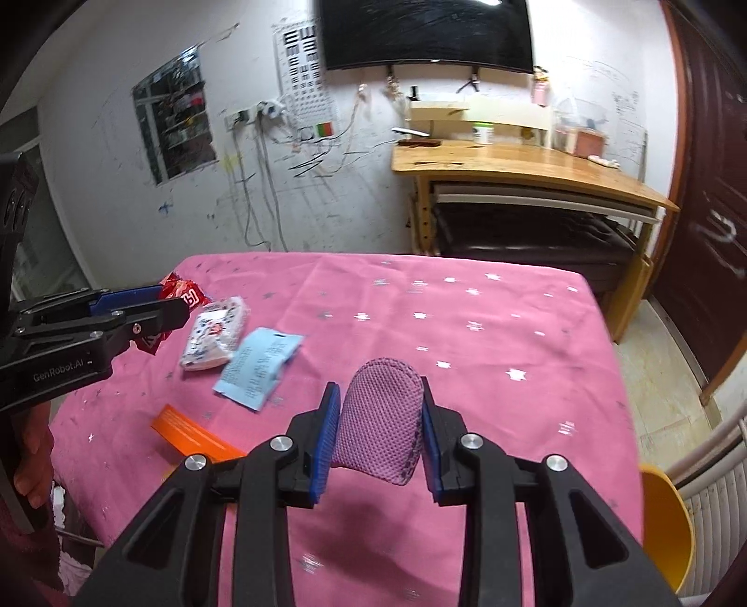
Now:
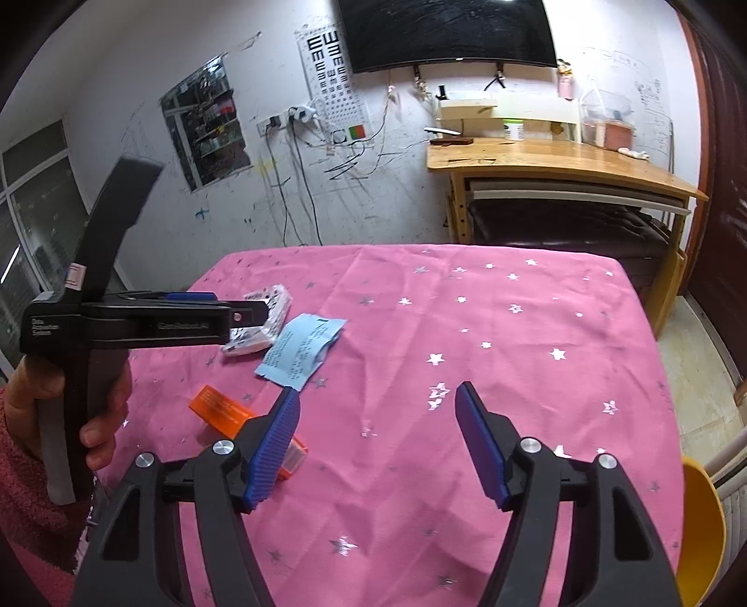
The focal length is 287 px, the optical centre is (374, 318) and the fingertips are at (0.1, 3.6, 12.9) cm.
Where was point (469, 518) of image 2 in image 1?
[429, 537]
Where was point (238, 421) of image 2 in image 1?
[199, 442]
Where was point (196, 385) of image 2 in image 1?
[157, 401]
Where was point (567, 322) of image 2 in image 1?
[527, 341]
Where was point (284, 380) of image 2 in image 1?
[242, 398]
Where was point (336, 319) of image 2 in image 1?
[294, 335]
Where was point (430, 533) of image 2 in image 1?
[391, 552]
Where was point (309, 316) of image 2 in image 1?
[266, 331]
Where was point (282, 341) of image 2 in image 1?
[240, 357]
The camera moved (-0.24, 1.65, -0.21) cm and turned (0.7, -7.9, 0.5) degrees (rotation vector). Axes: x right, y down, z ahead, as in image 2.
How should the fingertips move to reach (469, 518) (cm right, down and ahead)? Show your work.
In image 1: (429, 537)
Lens distortion: too large to triangulate
Estimated depth ≈ 11.3 cm
Right of the camera ≈ 4.8 cm
Down from the camera ≈ 10.1 cm
From the fingertips = (right, down, depth) - fingertips = (4.8, 10.1, 11.3) - (0.1, 3.6, 12.9) = (4.7, 6.5, -1.6) cm
If I closed now, would that point be between the fingertips? no
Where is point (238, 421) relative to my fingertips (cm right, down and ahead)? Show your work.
In image 1: (199, 442)
Lens distortion: too large to triangulate
Estimated depth ≈ 15.7 cm
Right of the camera ≈ -8.5 cm
Down from the camera ≈ 6.4 cm
From the fingertips = (right, down, depth) - fingertips = (-8.5, 6.4, 15.7) - (0.1, 3.6, 12.9) = (-8.6, 2.8, 2.8) cm
If I closed now, would that point be between the fingertips? no
